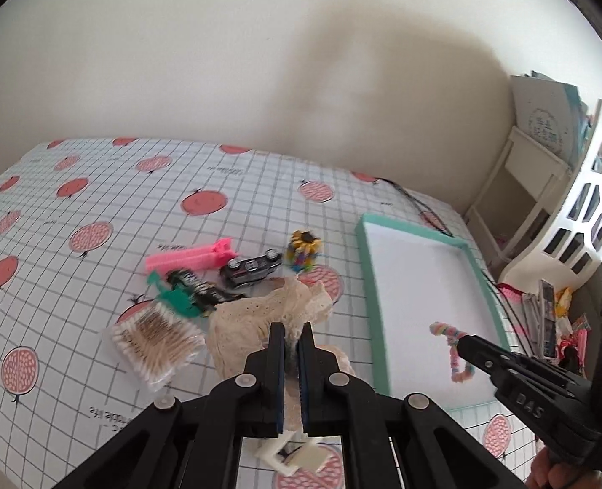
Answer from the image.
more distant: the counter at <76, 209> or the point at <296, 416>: counter at <76, 209>
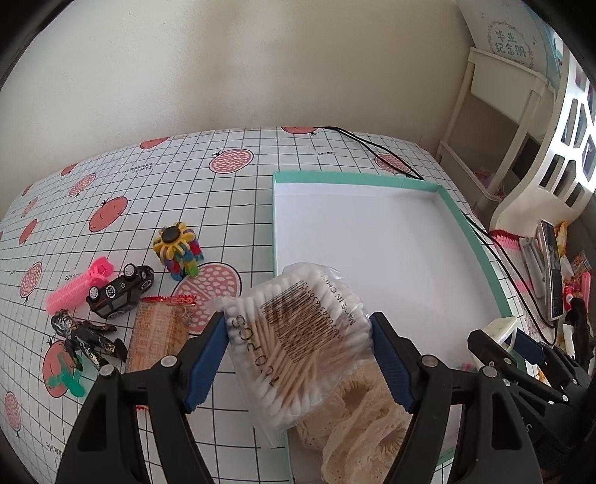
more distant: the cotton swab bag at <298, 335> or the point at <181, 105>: point at <181, 105>
